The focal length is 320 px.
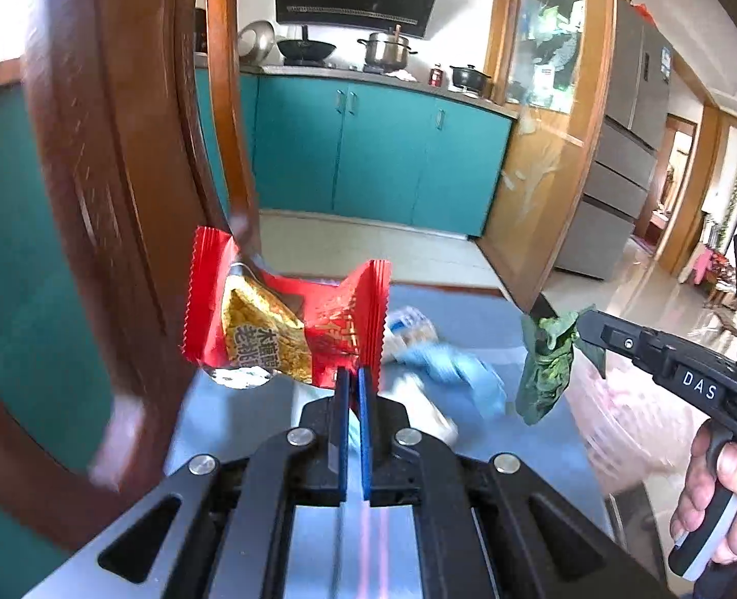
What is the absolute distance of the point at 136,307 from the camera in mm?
168

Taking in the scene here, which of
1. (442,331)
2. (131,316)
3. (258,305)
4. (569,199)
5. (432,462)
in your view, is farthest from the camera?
(569,199)

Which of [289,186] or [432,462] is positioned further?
[289,186]

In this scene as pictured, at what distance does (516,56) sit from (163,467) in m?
2.263

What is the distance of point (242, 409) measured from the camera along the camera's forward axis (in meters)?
0.284

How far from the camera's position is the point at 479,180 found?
1.651 meters

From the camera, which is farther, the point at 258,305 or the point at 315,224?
the point at 315,224

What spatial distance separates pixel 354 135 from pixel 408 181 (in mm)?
390

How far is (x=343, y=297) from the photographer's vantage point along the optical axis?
0.383ft

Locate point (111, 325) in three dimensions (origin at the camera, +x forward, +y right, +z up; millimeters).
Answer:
(150, -162, -17)

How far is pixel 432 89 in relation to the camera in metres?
1.332

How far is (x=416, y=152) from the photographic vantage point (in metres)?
1.549

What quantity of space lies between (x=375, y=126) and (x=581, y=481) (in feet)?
5.370

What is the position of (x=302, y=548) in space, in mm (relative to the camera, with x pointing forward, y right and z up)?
(188, -49, -198)

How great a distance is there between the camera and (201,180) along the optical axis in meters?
0.255

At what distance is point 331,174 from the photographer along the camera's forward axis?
1600 mm

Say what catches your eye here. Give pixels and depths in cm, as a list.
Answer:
- red snack wrapper (283, 321): 10.9 cm
- blue cloth (242, 408): 28.5 cm

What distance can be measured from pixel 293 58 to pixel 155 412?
187.8cm
